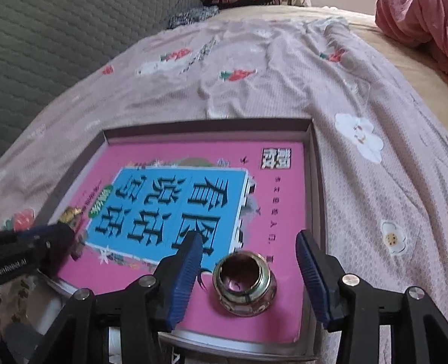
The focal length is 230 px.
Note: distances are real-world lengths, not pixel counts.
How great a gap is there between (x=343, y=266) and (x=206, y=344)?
0.115 meters

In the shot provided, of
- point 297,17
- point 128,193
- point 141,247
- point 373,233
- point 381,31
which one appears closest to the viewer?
point 373,233

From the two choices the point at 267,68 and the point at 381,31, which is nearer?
the point at 267,68

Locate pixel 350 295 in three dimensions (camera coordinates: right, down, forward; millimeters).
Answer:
(43, 40, 65)

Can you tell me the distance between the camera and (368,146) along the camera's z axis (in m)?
0.241

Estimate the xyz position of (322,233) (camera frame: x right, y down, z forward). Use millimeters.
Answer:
(68, 36, 147)

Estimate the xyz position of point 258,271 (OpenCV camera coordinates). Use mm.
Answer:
(20, 54, 132)

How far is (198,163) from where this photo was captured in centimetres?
26.0

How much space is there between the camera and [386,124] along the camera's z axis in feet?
0.829

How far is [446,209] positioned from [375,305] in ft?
0.654

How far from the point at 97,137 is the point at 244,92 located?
0.246 m

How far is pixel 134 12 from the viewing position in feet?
2.847

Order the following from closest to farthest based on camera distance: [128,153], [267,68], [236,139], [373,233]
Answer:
[373,233] → [236,139] → [128,153] → [267,68]

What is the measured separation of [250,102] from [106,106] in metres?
0.318

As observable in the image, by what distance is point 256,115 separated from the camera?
0.321 metres

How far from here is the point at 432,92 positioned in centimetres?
32.2

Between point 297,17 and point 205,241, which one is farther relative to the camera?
point 297,17

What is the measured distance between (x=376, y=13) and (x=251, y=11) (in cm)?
79.2

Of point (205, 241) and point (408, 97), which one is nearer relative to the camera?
point (205, 241)

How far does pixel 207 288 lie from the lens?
0.161m

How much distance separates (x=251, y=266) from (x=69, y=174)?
269 mm

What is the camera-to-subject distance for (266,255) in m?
0.171

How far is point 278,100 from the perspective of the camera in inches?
13.41
